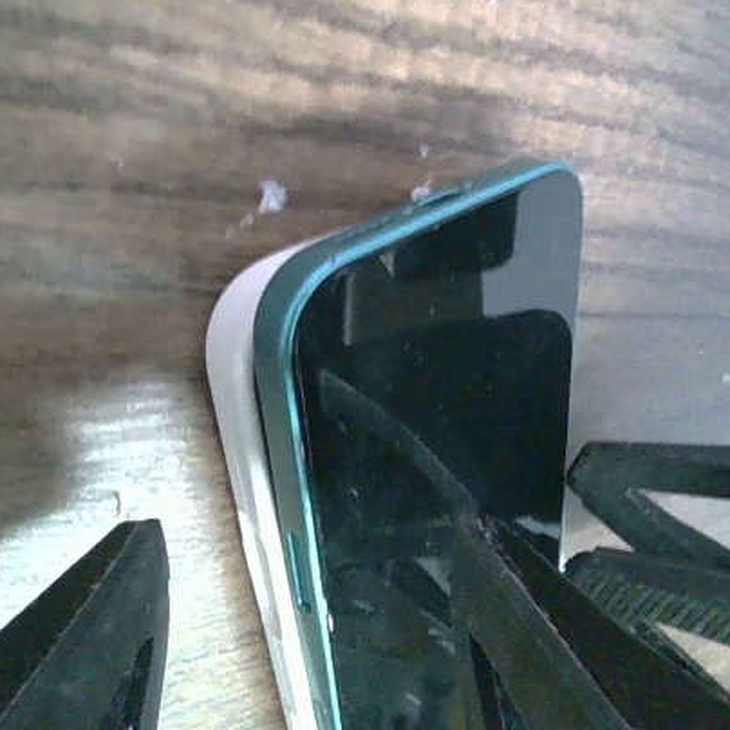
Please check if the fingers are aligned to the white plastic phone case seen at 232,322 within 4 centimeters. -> yep
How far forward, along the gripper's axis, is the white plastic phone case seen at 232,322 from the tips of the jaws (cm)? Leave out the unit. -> 2.1
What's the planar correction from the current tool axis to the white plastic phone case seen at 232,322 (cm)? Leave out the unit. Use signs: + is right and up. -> (-1.1, 2.5)
